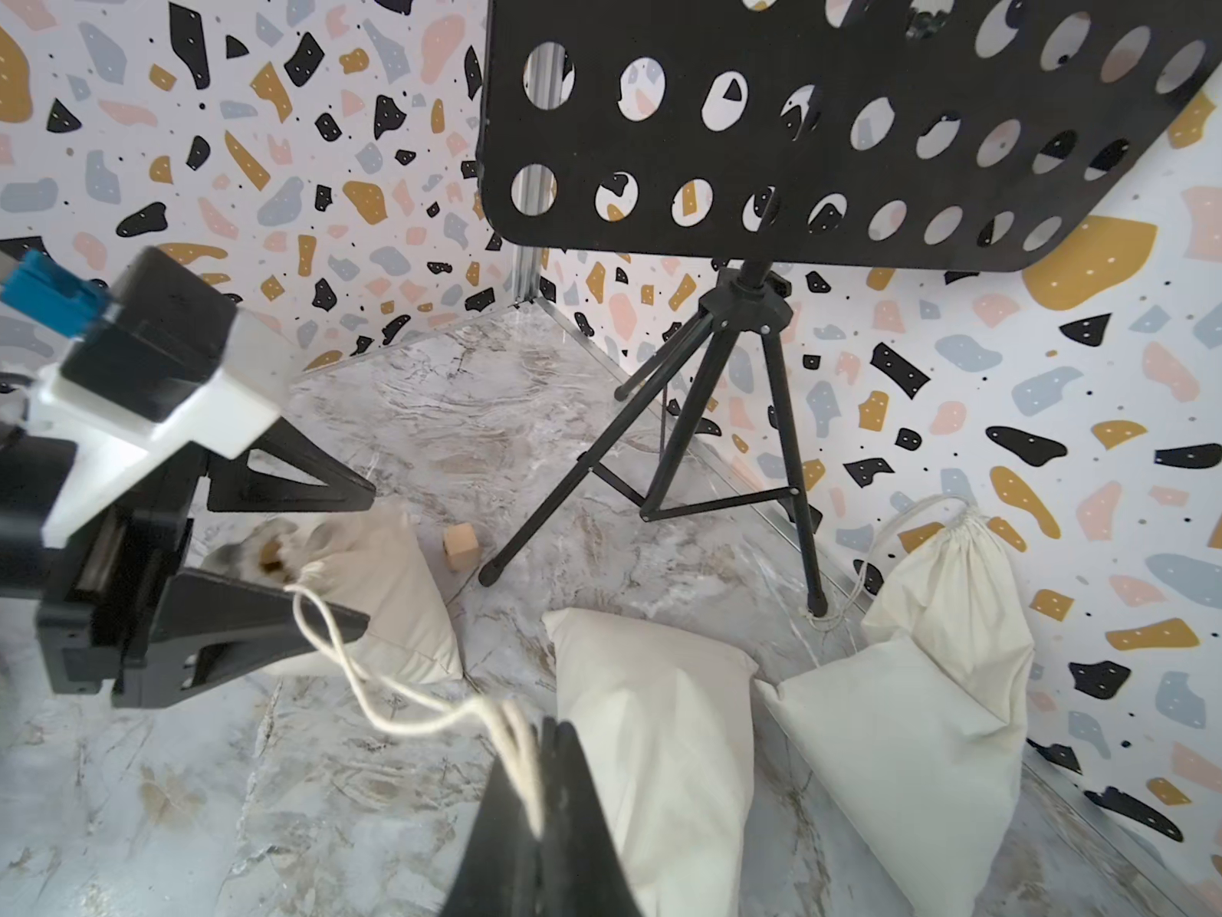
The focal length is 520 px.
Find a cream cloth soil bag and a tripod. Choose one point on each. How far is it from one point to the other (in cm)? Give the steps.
Cream cloth soil bag: at (908, 720), depth ≈ 37.5 cm
Tripod: at (744, 304), depth ≈ 36.2 cm
Offset in the image plane ≈ 30.5 cm
Depth offset = 37.5 - 36.2 = 1.3 cm
Straight-line distance = √(offset in the image plane² + depth offset²) = √(30.5² + 1.3²) = 30.5 cm
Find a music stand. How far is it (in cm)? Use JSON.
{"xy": [1030, 93], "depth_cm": 26.6}
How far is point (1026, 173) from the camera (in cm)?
29.9
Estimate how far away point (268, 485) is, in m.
0.255
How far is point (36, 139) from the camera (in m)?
0.448
